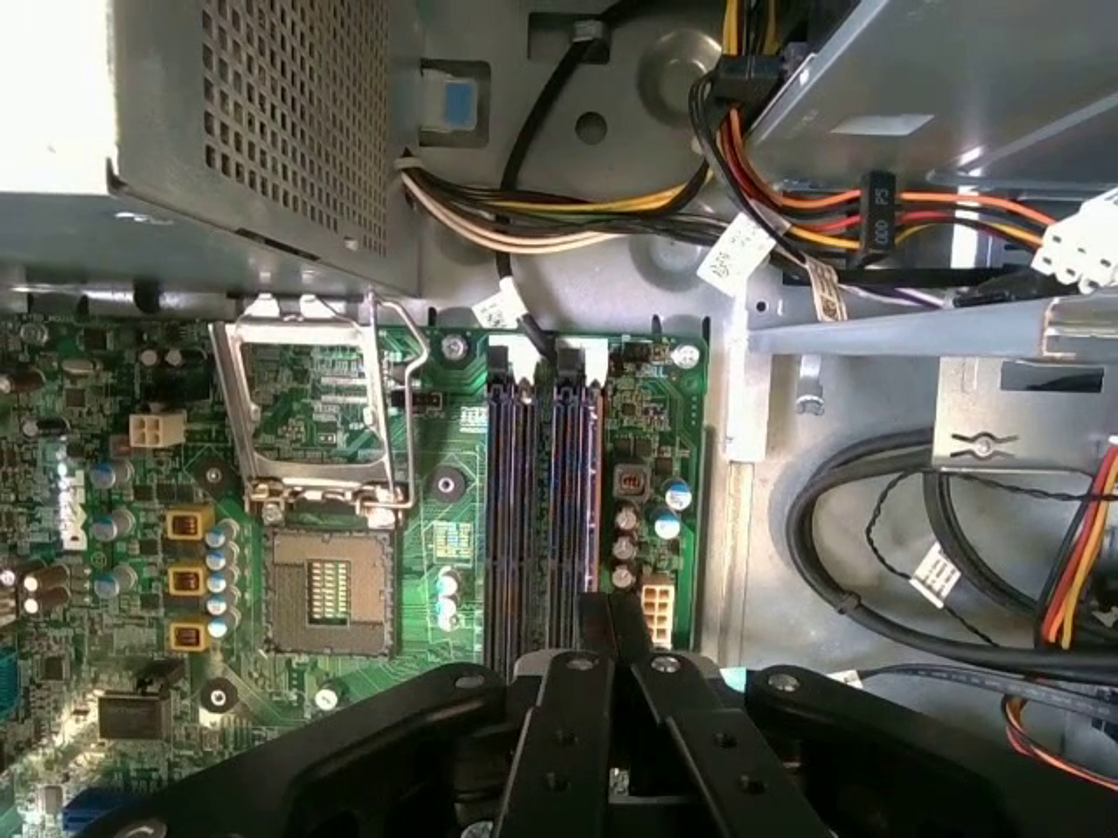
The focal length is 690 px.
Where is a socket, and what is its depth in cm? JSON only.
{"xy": [322, 585], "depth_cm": 22.4}
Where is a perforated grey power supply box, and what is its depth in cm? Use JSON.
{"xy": [262, 124], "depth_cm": 10.7}
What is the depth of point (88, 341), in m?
0.214
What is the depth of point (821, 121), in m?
0.152
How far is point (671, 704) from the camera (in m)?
0.103
